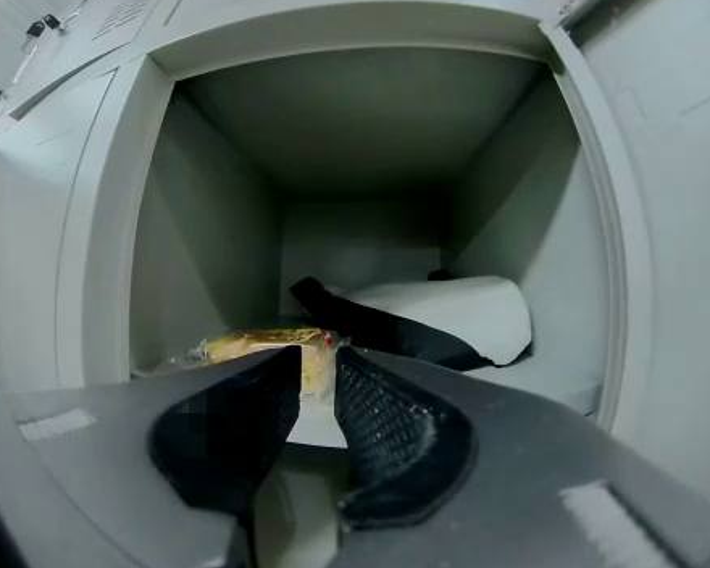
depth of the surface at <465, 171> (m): 0.312
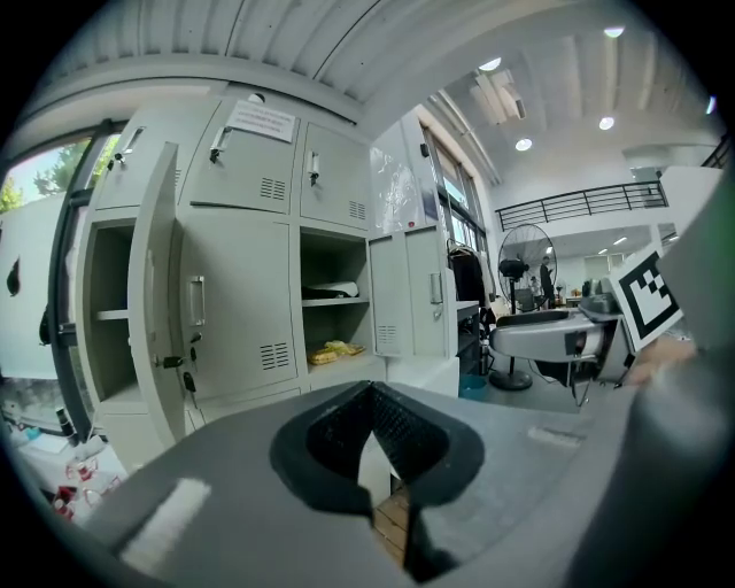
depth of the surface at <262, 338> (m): 0.370
